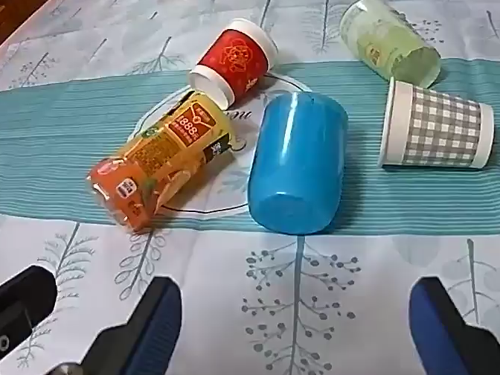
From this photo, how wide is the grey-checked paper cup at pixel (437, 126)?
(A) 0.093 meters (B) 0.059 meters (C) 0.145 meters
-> (B) 0.059 meters
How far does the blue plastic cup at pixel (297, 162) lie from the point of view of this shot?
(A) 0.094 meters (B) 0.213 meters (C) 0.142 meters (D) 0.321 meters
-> (D) 0.321 meters
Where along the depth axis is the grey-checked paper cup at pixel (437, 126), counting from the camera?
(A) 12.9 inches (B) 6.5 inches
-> (A) 12.9 inches
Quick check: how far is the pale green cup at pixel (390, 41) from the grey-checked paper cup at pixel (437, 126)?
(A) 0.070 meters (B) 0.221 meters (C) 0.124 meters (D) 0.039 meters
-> (C) 0.124 meters
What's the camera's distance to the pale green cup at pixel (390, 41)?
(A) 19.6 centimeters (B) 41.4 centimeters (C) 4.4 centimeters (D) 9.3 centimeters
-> (B) 41.4 centimeters
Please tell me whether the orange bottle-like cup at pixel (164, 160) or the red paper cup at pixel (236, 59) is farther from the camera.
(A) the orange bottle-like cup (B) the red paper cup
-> (B) the red paper cup
